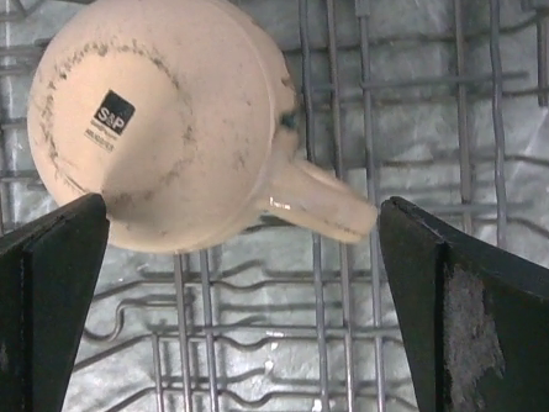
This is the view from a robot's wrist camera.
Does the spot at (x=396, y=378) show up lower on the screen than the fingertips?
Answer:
Yes.
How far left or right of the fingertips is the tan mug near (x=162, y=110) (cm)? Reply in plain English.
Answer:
To be in line with the tan mug near (x=162, y=110), the fingertips should slide 2.7 cm to the left.
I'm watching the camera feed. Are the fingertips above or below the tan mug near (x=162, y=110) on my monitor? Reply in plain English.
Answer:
The fingertips appear below the tan mug near (x=162, y=110) in the frame.
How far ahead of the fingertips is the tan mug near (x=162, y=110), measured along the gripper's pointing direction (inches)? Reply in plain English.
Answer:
The forward distance from the fingertips along the tool axis to the tan mug near (x=162, y=110) is 0.8 in.
